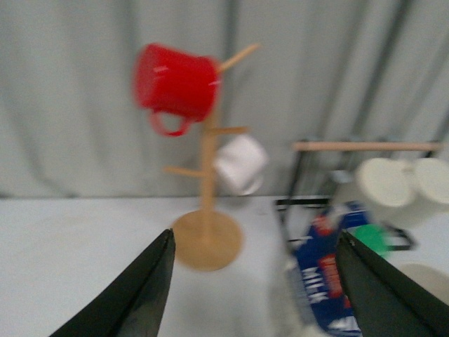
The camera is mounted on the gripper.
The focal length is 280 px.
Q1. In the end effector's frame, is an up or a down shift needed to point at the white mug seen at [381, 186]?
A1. down

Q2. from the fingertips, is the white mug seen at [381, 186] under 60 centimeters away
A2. yes

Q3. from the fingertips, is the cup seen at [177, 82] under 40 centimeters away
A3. yes

